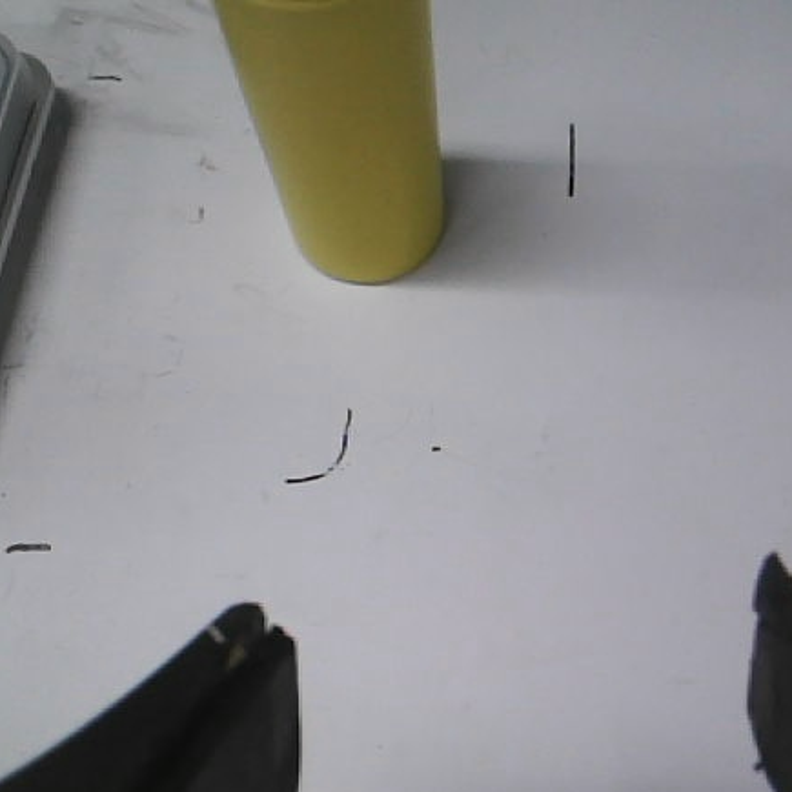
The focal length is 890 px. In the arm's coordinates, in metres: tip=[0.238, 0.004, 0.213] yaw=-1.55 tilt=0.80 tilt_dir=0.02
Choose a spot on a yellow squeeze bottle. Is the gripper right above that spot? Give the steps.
Yellow squeeze bottle: at (334, 71)
Where the gripper would land: (523, 769)
Offset right in the picture ≈ -0.050 m
Offset up in the picture ≈ 0.181 m
Picture right, in the arm's axes = (cos(yaw), sin(yaw)) = (cos(-1.55), sin(-1.55)) = (0.021, -1.000)
Picture up, in the arm's axes = (-sin(yaw), cos(yaw)) = (1.000, 0.021)
Move = offset right × picture right + offset up × picture up = -0.050 × (0.021, -1.000) + 0.181 × (1.000, 0.021) = (0.180, 0.054) m
Goal = tip + move = (0.238, 0.004) + (0.180, 0.054) = (0.418, 0.058) m
Distance to move = √(0.180² + 0.054²) = 0.188 m
Lined up (within 0.02 m)? 0.188 ≥ 0.02, so no
